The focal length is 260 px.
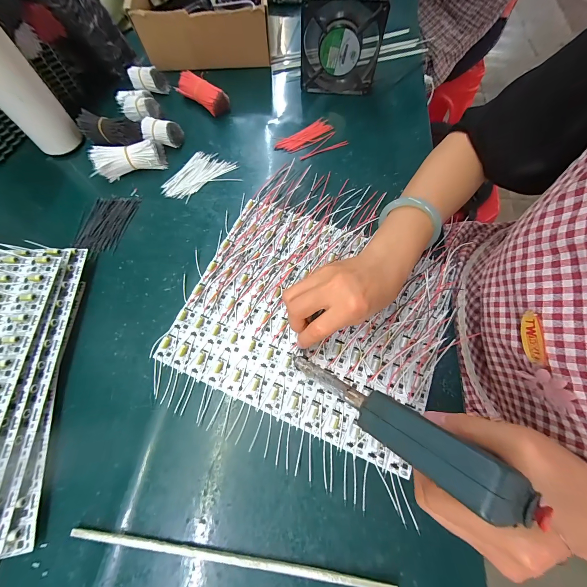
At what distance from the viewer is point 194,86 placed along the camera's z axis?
41.6cm

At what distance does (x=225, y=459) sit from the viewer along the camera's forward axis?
25.5 cm

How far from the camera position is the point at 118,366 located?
28.7cm

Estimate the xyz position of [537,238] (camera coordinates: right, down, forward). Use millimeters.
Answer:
(194, -43, 209)

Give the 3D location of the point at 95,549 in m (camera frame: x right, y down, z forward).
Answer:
(-0.174, 0.225, 0.229)

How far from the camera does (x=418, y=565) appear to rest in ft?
0.752

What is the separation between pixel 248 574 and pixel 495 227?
20.87 inches

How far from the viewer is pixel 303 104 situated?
1.462ft

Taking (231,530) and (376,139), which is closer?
(231,530)

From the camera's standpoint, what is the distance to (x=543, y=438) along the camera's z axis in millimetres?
166

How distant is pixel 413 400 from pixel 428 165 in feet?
0.914

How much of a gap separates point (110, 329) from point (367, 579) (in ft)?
1.143

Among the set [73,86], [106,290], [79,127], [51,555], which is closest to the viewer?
[51,555]

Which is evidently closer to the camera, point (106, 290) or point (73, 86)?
point (106, 290)

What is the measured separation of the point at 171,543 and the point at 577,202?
42.1 centimetres

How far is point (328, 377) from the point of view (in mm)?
218

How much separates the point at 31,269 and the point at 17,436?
16.9 centimetres

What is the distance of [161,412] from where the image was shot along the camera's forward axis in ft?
0.883

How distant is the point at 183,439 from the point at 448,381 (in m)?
0.284

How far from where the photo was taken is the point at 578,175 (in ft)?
0.621

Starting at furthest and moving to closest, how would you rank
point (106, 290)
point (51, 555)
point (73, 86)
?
point (73, 86) > point (106, 290) > point (51, 555)

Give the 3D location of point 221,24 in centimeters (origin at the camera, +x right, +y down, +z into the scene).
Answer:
(-11.1, -41.5, 40.2)

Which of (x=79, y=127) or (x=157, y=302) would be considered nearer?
(x=157, y=302)
